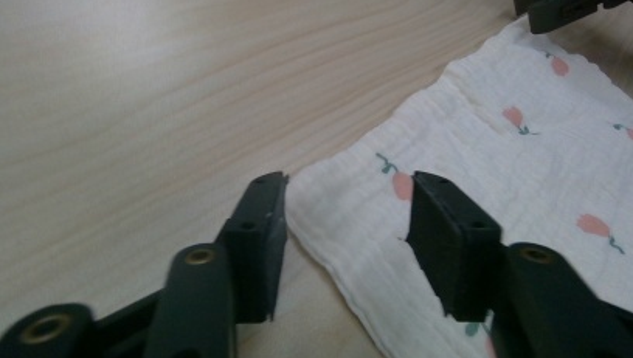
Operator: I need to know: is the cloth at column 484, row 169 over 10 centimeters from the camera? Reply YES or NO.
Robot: YES.
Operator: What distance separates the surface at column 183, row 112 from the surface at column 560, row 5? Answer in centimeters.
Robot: My estimate is 27.5 centimeters.
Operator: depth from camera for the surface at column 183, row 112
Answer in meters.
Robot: Maybe 0.154 meters.
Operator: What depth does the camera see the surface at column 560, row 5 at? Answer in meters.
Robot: 0.245 meters, roughly.
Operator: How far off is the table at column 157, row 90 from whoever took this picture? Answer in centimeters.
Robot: That's 15.6 centimeters.
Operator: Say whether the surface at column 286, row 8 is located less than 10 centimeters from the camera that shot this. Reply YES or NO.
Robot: NO.
